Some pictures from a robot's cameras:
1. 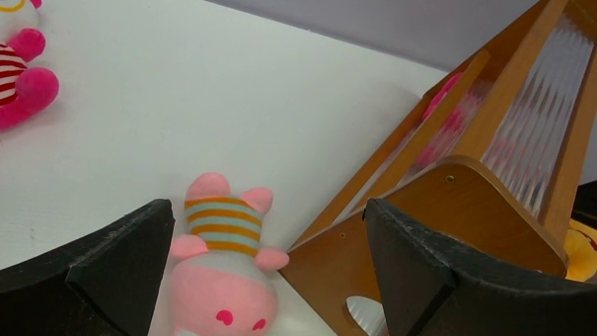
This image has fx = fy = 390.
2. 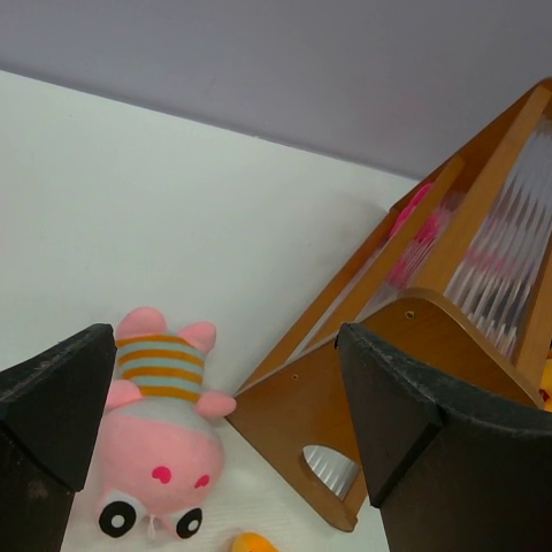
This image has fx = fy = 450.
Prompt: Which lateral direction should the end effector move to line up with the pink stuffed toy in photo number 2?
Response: left

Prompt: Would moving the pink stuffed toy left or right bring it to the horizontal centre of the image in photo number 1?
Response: right

